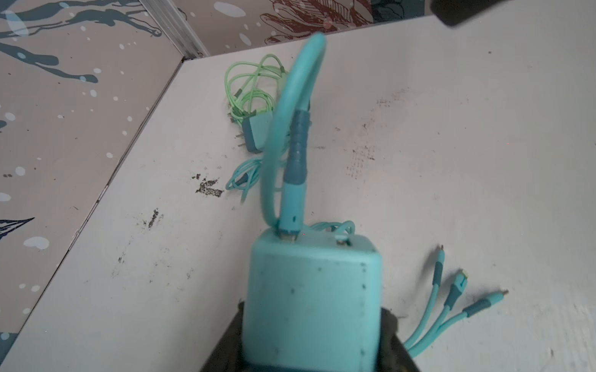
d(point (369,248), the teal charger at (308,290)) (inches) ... 0.9
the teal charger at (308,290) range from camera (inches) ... 2.9
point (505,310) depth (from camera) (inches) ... 7.4
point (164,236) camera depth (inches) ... 13.7
